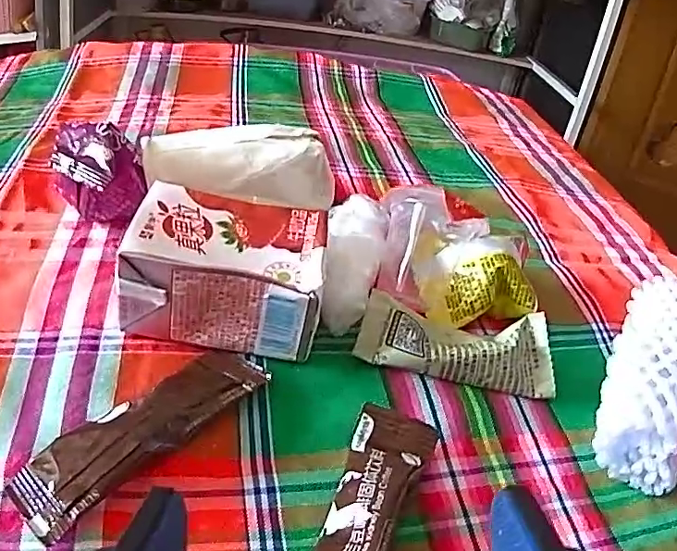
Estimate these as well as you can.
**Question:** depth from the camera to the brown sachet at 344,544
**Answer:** 13.9 centimeters

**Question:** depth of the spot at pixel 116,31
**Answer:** 118.3 centimeters

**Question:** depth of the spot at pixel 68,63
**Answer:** 40.2 centimeters

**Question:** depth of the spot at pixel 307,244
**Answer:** 20.6 centimeters

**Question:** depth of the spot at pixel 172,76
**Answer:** 40.5 centimeters

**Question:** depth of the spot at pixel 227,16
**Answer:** 114.8 centimeters

